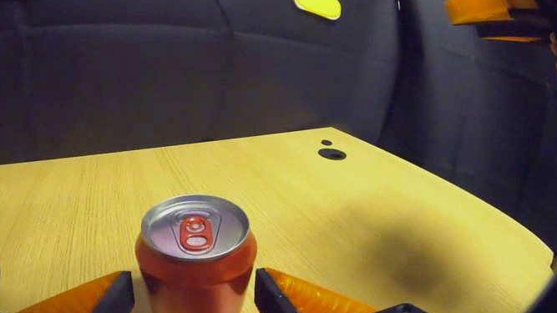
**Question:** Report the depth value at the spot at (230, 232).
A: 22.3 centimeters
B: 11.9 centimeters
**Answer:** B

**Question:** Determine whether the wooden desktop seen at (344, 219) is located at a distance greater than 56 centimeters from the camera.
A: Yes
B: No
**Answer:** B

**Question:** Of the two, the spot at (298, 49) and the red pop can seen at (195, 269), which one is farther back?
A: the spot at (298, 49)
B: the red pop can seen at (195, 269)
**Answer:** A

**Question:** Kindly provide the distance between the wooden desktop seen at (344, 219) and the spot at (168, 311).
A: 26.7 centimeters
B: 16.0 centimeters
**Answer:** A

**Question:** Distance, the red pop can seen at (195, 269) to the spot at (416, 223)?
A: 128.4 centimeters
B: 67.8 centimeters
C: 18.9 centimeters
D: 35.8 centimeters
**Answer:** D

